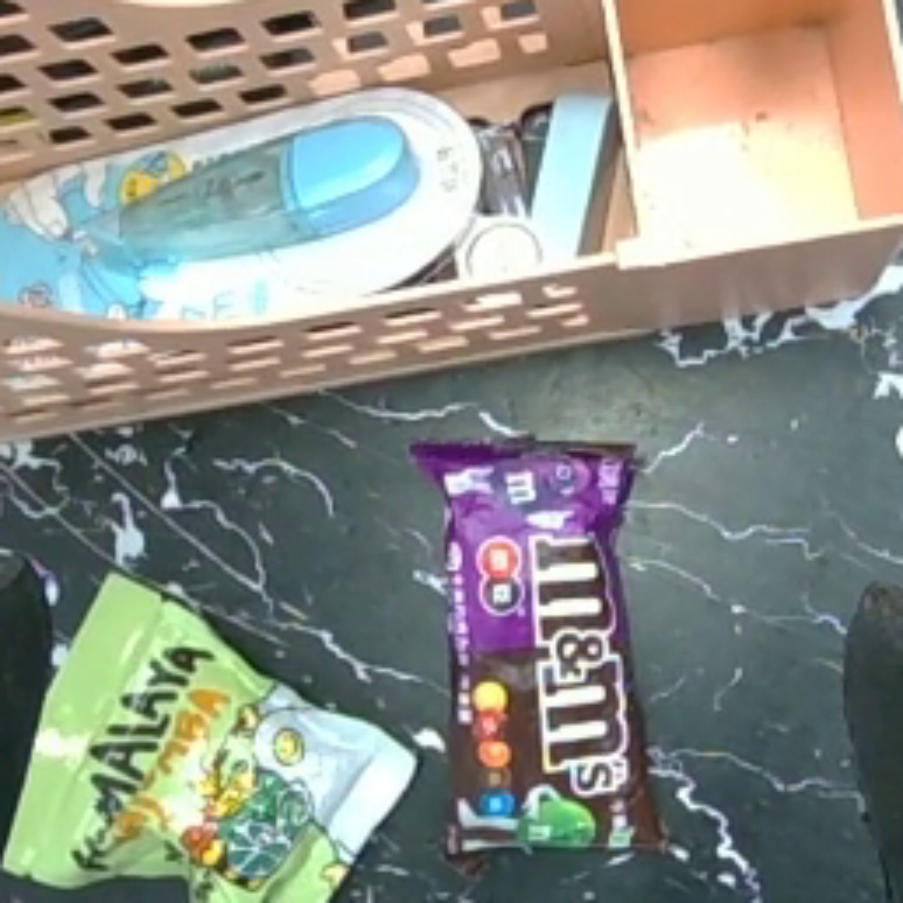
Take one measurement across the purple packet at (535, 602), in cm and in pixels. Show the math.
Actual size ≈ 10.9 cm
Edge pixels: (522, 444), (555, 845)
Size in pixels = sqrt((555 - 522)^2 + (845 - 444)^2) = 402 px
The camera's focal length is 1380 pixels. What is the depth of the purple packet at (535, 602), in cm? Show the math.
Depth = focal length * actual size / size in pixels = 1380 * 10.9 / 402 = 37.4 cm
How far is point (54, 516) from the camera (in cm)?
42.2
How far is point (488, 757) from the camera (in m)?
0.369
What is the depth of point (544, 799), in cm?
37.0
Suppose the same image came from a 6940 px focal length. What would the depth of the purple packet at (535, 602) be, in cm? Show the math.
Depth = focal length * actual size / size in pixels = 6940 * 10.9 / 402 = 188.2 cm
